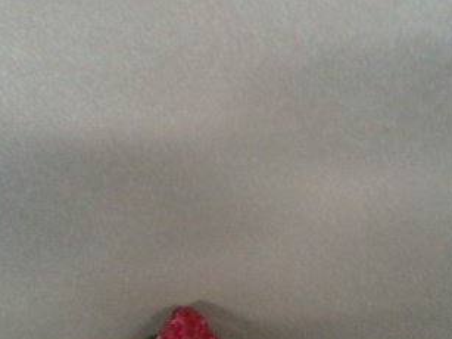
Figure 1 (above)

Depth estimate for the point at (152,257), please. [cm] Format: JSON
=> {"estimate_cm": 15.6}
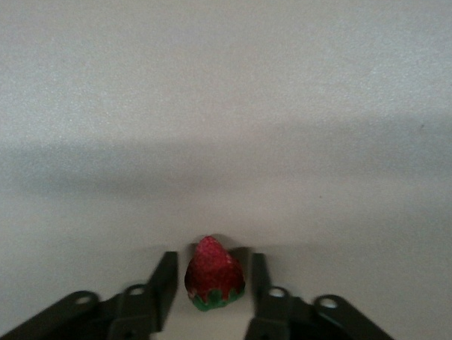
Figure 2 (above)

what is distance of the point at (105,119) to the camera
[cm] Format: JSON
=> {"estimate_cm": 15.9}
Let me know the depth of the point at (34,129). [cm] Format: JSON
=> {"estimate_cm": 16.2}
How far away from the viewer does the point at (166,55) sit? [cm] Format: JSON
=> {"estimate_cm": 15.2}
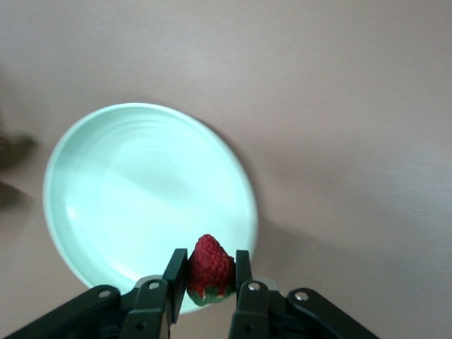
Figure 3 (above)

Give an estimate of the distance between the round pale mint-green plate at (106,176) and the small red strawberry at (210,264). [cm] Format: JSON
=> {"estimate_cm": 17.1}
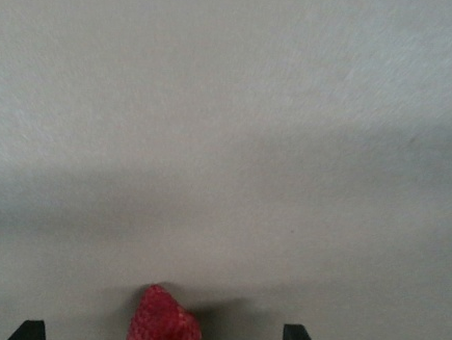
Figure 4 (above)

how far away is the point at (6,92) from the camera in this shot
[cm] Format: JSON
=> {"estimate_cm": 16.7}
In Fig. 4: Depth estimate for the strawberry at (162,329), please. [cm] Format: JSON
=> {"estimate_cm": 15.3}
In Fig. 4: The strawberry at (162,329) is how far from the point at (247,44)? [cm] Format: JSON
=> {"estimate_cm": 12.1}
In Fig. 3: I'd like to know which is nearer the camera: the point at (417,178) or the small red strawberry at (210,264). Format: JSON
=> {"estimate": "small red strawberry at (210,264)"}
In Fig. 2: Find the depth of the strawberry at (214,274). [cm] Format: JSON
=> {"estimate_cm": 14.1}
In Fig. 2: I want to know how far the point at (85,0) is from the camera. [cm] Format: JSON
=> {"estimate_cm": 15.1}
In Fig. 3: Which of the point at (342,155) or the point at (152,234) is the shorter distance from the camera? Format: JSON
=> {"estimate": "point at (342,155)"}
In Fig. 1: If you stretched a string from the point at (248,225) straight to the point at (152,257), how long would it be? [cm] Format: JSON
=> {"estimate_cm": 2.8}
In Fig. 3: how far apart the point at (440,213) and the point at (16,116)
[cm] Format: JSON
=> {"estimate_cm": 40.5}
